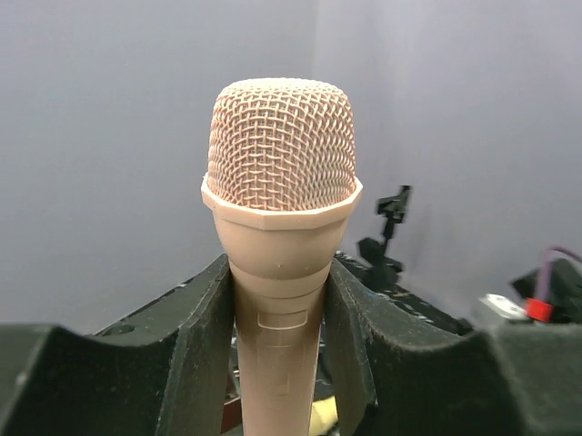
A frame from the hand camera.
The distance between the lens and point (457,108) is 65.1cm.
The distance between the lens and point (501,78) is 58.6cm.
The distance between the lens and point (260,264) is 10.7cm.
